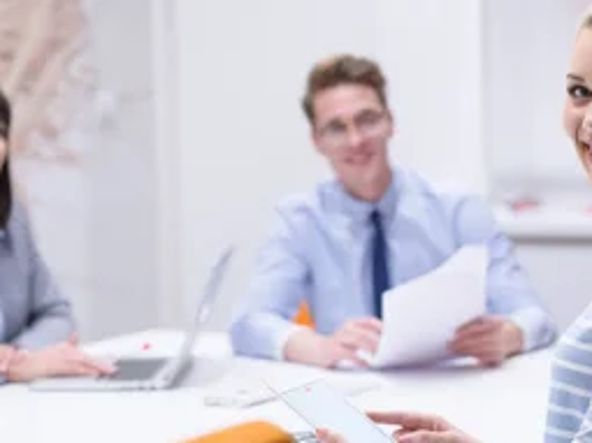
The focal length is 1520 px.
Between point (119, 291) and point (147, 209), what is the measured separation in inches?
12.3

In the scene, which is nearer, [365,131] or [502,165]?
[365,131]

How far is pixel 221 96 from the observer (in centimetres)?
525

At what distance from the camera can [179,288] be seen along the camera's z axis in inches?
215

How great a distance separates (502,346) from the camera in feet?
9.38

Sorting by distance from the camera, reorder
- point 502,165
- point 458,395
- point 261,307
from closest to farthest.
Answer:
point 458,395, point 261,307, point 502,165

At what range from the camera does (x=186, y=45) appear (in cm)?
534

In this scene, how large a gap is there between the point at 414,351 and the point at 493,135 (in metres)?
1.96

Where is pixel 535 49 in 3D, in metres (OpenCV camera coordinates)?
(0.73, -0.53, 4.59)

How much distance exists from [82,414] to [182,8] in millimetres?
2963

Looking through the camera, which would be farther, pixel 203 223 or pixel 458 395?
pixel 203 223

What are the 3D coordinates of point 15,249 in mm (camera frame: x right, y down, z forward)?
(-607, 60, 3339)

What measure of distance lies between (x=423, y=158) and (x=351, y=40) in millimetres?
484

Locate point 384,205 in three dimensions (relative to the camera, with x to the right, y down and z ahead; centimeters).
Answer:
(19, -4, 334)

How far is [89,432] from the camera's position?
95.2 inches

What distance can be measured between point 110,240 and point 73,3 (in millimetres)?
808

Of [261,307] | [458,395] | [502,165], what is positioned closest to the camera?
[458,395]

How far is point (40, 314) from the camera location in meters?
3.39

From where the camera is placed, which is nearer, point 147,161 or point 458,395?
point 458,395

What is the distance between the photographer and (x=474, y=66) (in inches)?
187

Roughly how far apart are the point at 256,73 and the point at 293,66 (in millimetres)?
152

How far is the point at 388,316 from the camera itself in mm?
2699

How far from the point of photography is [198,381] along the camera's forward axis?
2830mm
